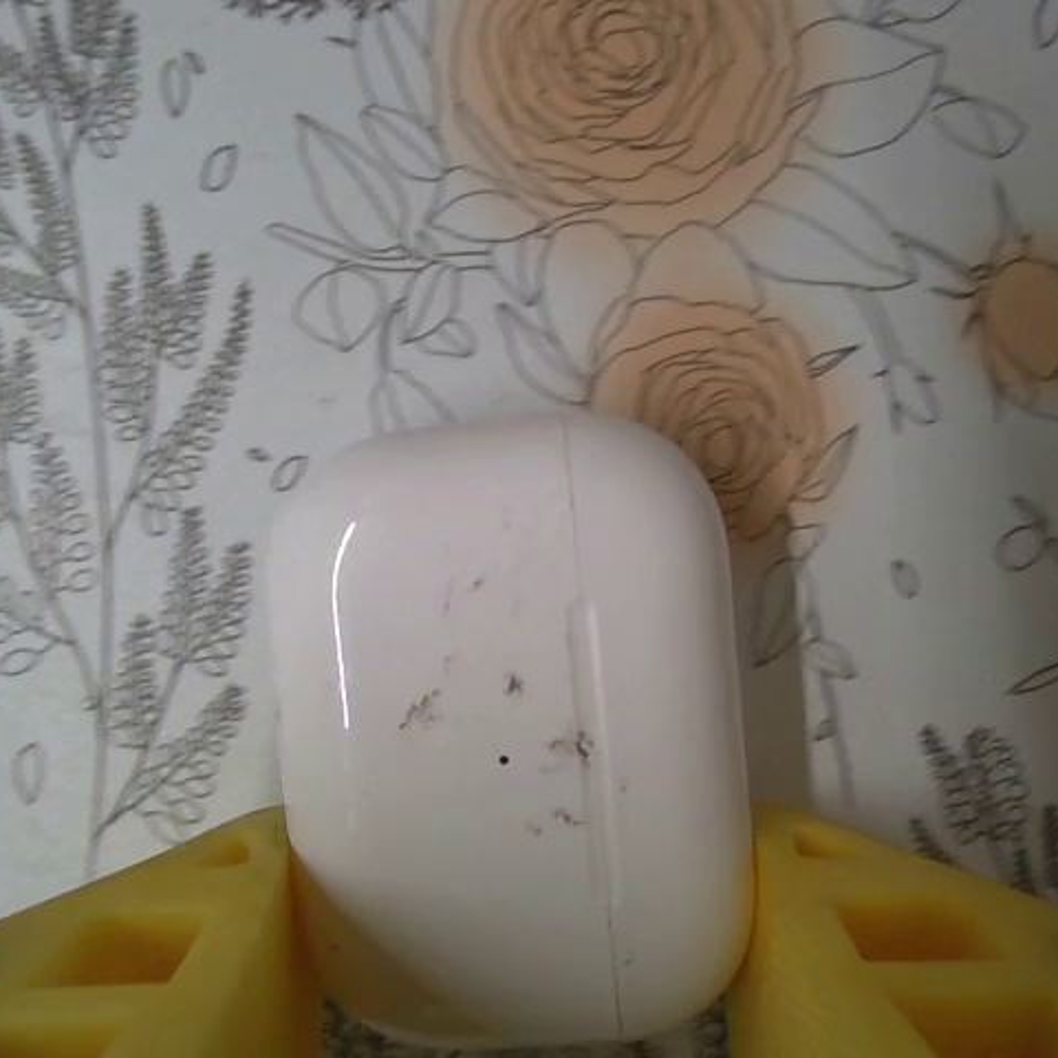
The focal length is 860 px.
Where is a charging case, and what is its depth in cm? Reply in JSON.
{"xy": [499, 600], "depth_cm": 7.3}
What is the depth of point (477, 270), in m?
0.095
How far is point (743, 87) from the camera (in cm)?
9.5
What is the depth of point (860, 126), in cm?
9.5
